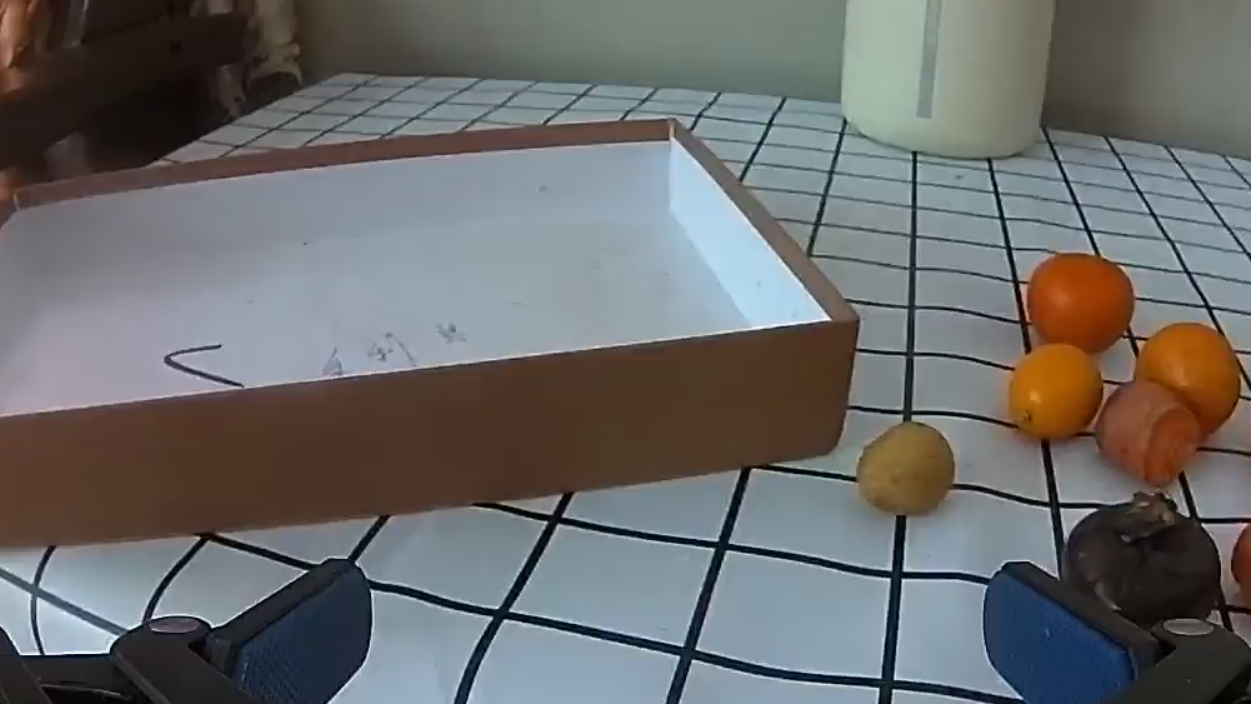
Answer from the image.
To end up at the box seen at 414,323, should the dark purple-brown fruit seen at 1135,554 be nudged left or right?
Left.
Horizontal direction for moving the small yellow-brown fruit seen at 906,470 to the dark purple-brown fruit seen at 1135,554? (left/right)
Right.
To reach the dark purple-brown fruit seen at 1135,554, which is stationary, would the box seen at 414,323 move closer to the camera or farther from the camera?
Closer.
Would a finger opening of 0.043 metres be too small for the small yellow-brown fruit seen at 906,470? True or false?
False.
vertically in the picture, does the box seen at 414,323 go down or up to reach the dark purple-brown fruit seen at 1135,554?
Down.
From what you can see on screen, is the small yellow-brown fruit seen at 906,470 up or down from the box seen at 414,323?
Down.
